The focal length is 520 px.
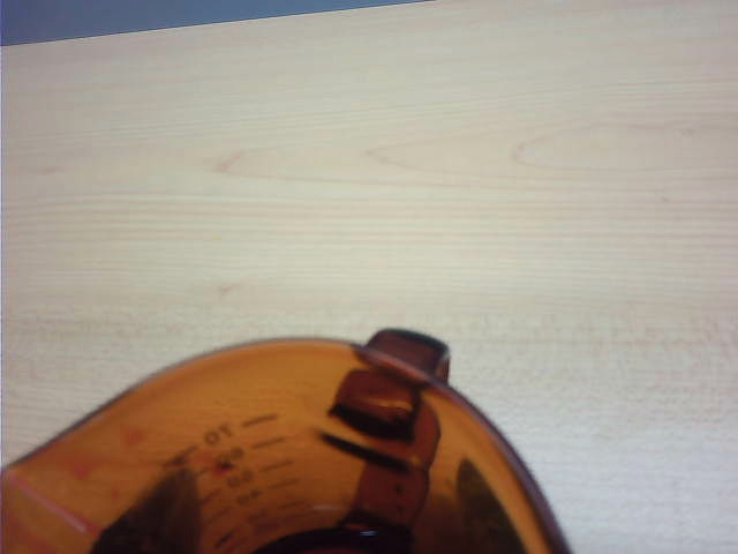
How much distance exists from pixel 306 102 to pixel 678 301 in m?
0.199

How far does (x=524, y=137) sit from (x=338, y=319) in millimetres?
118

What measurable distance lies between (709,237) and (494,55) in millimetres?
163

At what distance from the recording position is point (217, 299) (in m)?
0.173

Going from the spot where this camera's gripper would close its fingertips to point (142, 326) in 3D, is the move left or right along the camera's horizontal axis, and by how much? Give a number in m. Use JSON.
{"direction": "left", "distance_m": 0.066}

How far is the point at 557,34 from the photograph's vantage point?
11.44 inches

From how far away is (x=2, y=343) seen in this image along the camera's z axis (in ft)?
0.565

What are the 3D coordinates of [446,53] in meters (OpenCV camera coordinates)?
(0.040, -0.123, 0.292)

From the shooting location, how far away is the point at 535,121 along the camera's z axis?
22.7 centimetres

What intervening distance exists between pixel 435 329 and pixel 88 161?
203 mm

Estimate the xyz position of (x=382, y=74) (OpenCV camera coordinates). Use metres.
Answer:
(0.004, -0.108, 0.284)

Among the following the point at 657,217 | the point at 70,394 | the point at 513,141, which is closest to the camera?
the point at 70,394

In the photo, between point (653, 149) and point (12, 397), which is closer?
point (12, 397)

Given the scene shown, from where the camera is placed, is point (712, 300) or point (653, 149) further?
point (653, 149)

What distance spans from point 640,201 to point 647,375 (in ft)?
0.241

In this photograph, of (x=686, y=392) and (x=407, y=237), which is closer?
(x=686, y=392)

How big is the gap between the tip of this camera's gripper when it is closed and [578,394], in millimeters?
70

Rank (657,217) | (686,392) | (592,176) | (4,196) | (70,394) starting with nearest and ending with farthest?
(686,392) → (70,394) → (657,217) → (592,176) → (4,196)

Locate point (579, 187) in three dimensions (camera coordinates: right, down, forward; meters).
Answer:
(0.074, -0.032, 0.191)

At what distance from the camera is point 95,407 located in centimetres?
14.8

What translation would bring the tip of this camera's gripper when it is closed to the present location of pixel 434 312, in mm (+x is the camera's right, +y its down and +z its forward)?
(26, -26, 61)

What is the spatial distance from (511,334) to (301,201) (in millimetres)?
102

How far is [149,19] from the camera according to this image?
40.0 cm

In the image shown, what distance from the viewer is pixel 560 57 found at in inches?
10.61

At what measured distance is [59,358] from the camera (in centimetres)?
16.4

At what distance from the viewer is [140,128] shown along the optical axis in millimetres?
276
